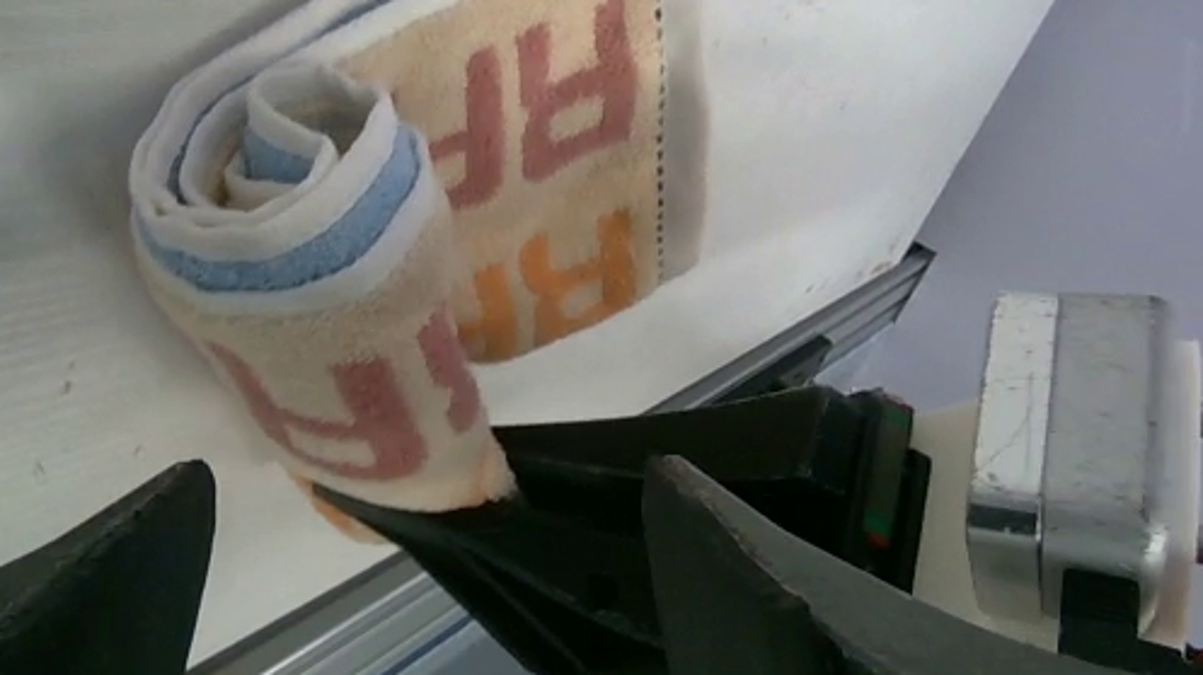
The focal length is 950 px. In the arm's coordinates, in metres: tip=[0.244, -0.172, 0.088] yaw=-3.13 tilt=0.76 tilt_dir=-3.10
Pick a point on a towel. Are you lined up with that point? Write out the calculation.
Towel: at (388, 172)
Going straight down, the gripper lands at: (316, 358)
Error right in the image ≈ 0.021 m
Error up in the image ≈ 0.026 m
Image right, in the arm's axes = (cos(yaw), sin(yaw)) = (cos(-3.13), sin(-3.13)) = (-1.000, -0.012)
Image up, in the arm's axes = (-sin(yaw), cos(yaw)) = (0.012, -1.000)
Move = error right * image right + error up * image up = 0.021 * (-1.000, -0.012) + 0.026 * (0.012, -1.000) = (-0.021, -0.026) m
Target = tip + move = (0.244, -0.172) + (-0.021, -0.026) = (0.223, -0.198) m
Distance to move = sqrt((-0.021)^2 + (-0.026)^2) = 0.033 m
Lined up (within 0.02 m)? 0.033 >= 0.02, so no
